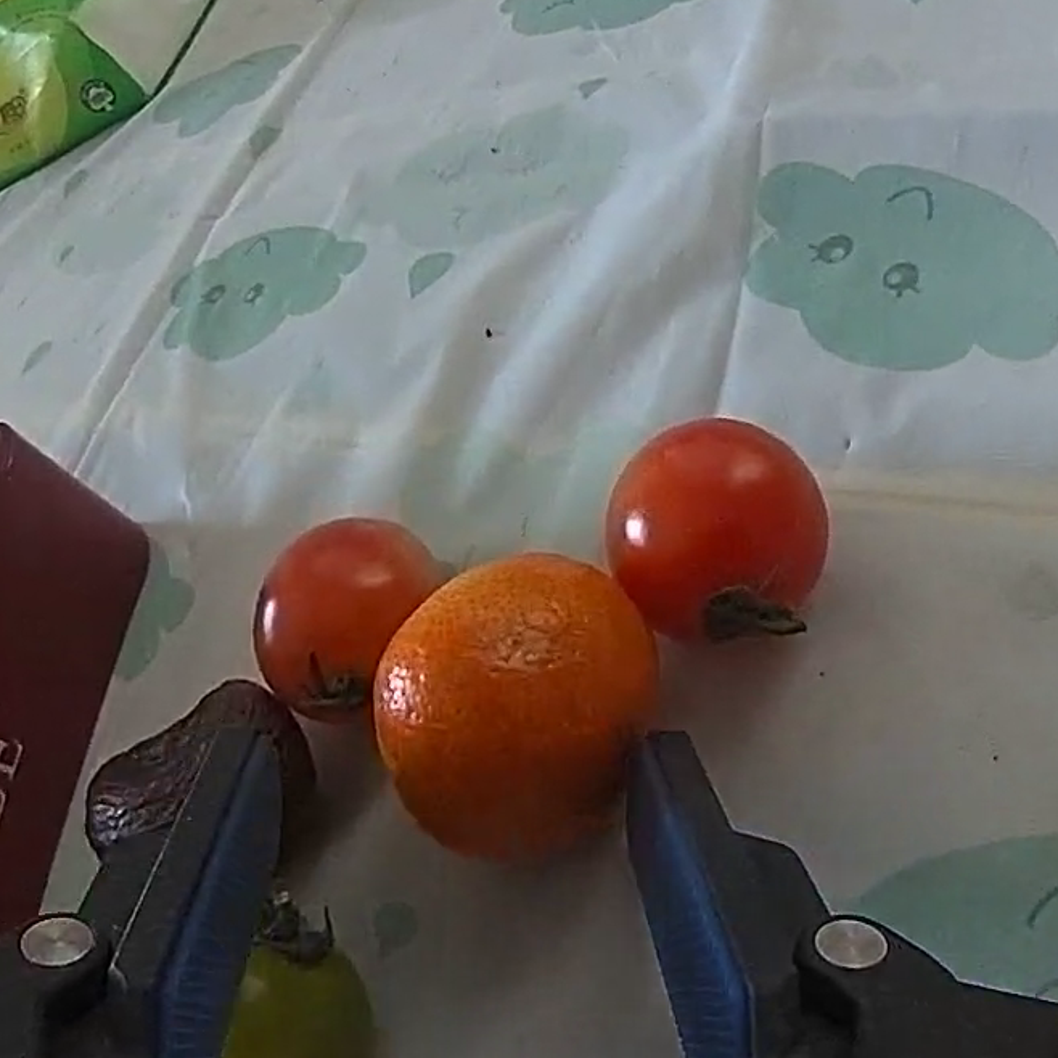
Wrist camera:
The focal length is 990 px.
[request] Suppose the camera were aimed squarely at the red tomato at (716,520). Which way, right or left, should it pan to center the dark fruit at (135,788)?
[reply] Left.
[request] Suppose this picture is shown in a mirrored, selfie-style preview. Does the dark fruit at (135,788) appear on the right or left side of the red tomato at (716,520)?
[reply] Right.
